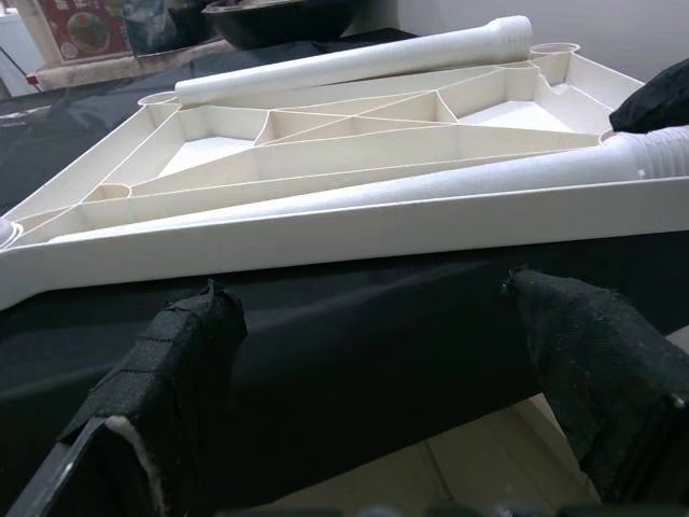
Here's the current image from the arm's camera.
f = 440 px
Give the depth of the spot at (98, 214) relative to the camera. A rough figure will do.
The camera is 30 centimetres from the spot at (98, 214).
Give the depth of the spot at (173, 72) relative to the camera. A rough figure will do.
The camera is 83 centimetres from the spot at (173, 72).
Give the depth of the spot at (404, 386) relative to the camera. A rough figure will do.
The camera is 26 centimetres from the spot at (404, 386).
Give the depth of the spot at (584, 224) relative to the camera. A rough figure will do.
The camera is 24 centimetres from the spot at (584, 224).
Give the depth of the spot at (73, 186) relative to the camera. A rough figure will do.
The camera is 35 centimetres from the spot at (73, 186).
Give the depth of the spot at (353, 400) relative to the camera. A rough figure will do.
The camera is 26 centimetres from the spot at (353, 400).
